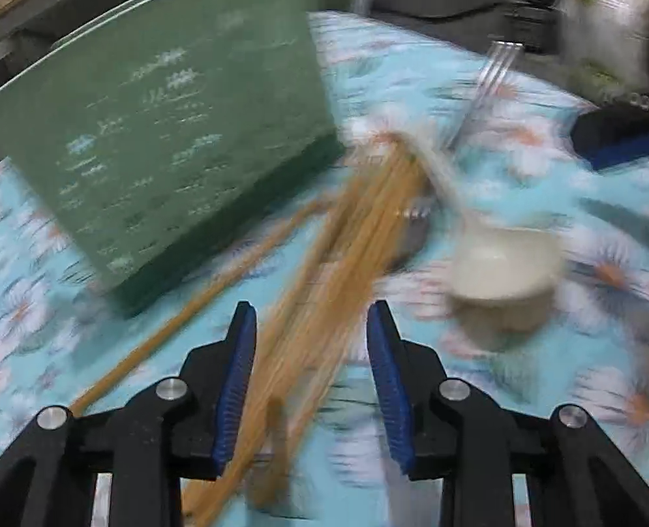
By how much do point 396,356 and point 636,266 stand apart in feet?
0.483

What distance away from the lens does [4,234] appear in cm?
29.5

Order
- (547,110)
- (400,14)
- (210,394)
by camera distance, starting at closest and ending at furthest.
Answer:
(210,394)
(547,110)
(400,14)

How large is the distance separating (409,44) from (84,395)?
38.3cm

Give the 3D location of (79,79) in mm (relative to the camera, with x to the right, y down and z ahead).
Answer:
(-102, -74, 131)

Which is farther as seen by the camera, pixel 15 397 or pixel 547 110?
pixel 547 110

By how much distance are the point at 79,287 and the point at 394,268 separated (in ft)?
0.641

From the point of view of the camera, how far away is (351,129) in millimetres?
273

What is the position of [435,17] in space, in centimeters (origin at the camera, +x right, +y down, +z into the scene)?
(57.9, -121.7, 169.4)

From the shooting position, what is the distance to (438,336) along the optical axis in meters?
0.158

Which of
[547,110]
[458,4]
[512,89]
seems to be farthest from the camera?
[458,4]

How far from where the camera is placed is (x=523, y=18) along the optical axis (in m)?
1.251

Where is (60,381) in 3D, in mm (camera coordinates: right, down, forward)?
(-141, 69, 178)

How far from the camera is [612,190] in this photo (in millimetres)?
180

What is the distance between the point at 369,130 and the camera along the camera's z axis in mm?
267

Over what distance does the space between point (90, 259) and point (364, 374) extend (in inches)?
5.56

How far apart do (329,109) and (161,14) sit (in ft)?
0.400

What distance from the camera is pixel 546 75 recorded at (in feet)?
3.905

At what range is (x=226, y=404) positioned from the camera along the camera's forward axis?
0.080 metres

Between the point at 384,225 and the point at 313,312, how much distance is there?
5.6 centimetres

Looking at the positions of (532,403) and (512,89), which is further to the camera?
(512,89)

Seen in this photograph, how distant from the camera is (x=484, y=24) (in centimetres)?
160.9

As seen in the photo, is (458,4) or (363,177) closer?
(363,177)
